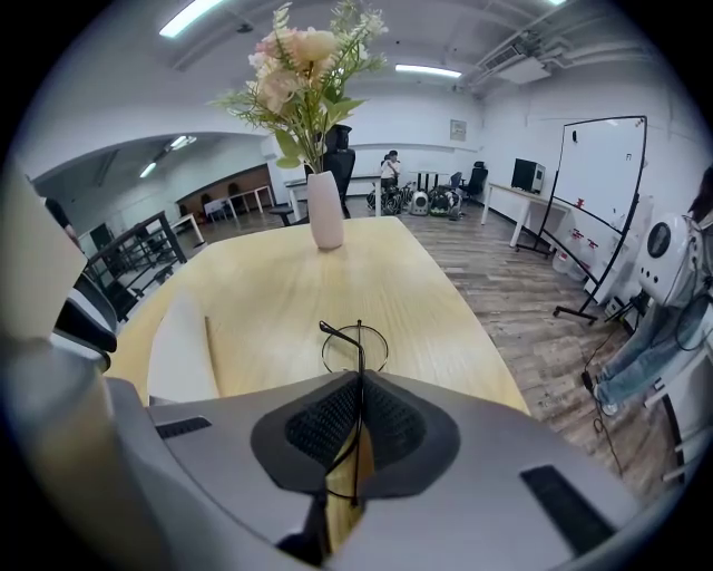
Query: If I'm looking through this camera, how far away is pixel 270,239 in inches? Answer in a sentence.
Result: The distance between the lens and pixel 270,239 is 15.7 in.
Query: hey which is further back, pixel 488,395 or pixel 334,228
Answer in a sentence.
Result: Of pixel 488,395 and pixel 334,228, the camera is farther from pixel 334,228.
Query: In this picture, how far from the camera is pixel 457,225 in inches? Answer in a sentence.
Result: Pixel 457,225 is at a depth of 102.7 in.
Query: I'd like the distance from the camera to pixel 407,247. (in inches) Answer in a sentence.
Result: Pixel 407,247 sits 11.9 in from the camera.
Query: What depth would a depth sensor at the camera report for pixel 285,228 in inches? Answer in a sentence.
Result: Looking through the camera, pixel 285,228 is about 18.0 in away.
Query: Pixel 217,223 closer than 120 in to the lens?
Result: no
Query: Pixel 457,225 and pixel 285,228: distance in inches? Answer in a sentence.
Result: Pixel 457,225 and pixel 285,228 are 117.9 in apart.
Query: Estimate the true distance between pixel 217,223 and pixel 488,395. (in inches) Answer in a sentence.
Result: The actual distance between pixel 217,223 and pixel 488,395 is close to 260.1 in.
